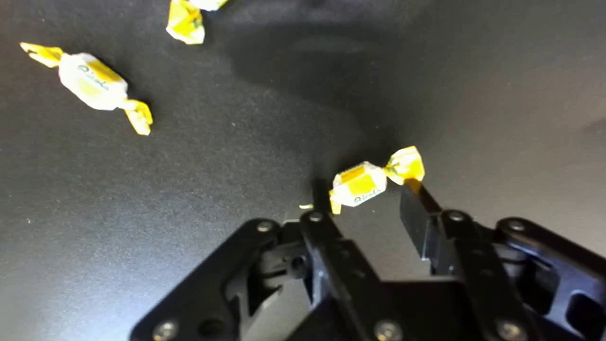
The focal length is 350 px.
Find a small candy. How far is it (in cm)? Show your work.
Position in the image: (358, 183)
Endpoints: (367, 161), (380, 193)
Size in the image = √((380 − 367)² + (193 − 161)²) = 35 px
True size ≈ 1.7 cm
Distance from the camera = focal length × true size ÷ size in the image = 350 × 1.7 ÷ 35 = 17.0 cm
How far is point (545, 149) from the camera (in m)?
0.17
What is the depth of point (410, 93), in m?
0.16
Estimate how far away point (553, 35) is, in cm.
15.2
